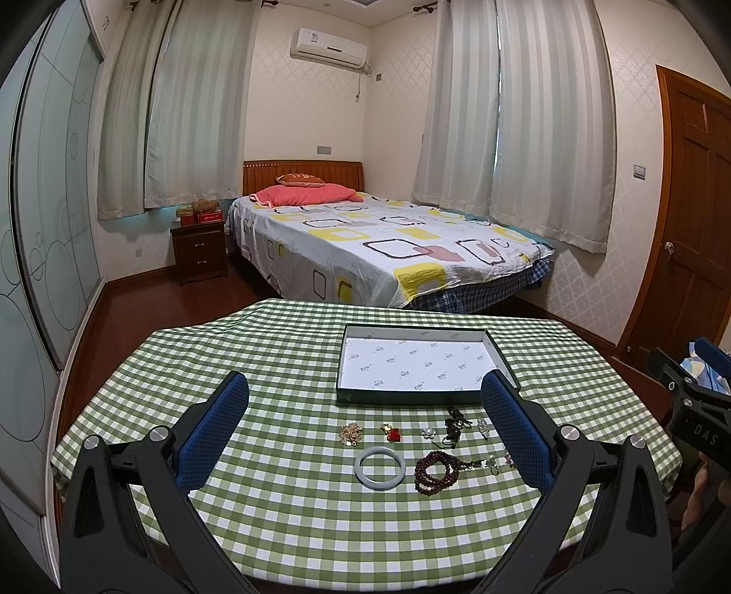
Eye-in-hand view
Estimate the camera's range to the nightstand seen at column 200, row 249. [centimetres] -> 193.4 centimetres.
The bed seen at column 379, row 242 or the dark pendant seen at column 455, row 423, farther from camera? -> The bed.
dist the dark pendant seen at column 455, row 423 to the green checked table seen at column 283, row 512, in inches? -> 11.4 inches.
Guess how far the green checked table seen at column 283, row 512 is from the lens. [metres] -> 0.253 metres.
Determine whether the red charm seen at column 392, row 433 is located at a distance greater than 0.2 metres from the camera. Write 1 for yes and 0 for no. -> 1
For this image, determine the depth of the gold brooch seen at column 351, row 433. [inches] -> 14.9 inches.
